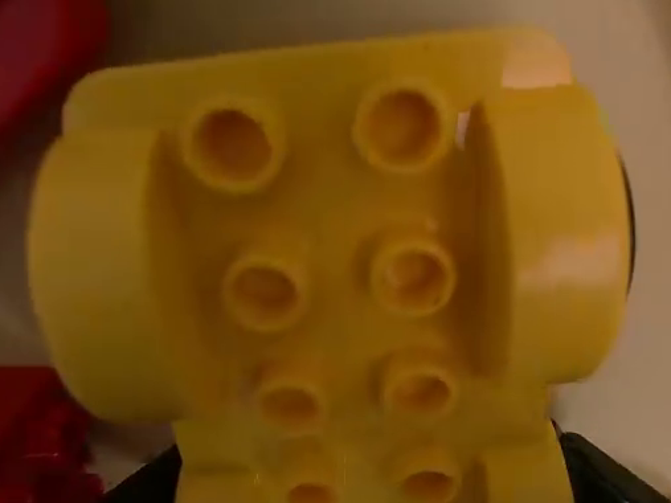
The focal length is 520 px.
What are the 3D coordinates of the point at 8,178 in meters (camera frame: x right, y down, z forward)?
(-0.046, -0.010, 0.077)

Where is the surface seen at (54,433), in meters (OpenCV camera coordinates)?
(-0.045, 0.029, 0.084)

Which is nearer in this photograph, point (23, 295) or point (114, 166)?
point (114, 166)

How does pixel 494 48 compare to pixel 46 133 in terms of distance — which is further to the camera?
pixel 46 133

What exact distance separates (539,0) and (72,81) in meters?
0.059

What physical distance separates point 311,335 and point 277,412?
0.011m

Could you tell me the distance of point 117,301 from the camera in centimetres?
5.0

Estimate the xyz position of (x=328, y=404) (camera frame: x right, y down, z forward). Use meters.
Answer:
(-0.001, 0.019, 0.063)

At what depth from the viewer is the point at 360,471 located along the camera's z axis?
6.9 cm

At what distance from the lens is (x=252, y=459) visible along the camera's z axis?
0.068 meters

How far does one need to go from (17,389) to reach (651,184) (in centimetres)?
10.4

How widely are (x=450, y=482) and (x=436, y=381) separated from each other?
0.058ft

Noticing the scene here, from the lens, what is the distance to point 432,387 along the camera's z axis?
0.199ft

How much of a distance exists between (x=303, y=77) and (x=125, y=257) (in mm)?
25

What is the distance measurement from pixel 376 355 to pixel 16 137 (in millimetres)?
56

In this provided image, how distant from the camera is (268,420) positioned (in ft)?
0.205

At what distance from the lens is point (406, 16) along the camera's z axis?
6.5cm

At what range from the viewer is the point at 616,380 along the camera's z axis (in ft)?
0.291

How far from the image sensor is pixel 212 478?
0.069 metres

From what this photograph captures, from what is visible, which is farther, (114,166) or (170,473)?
(170,473)

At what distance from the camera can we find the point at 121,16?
6.7 centimetres
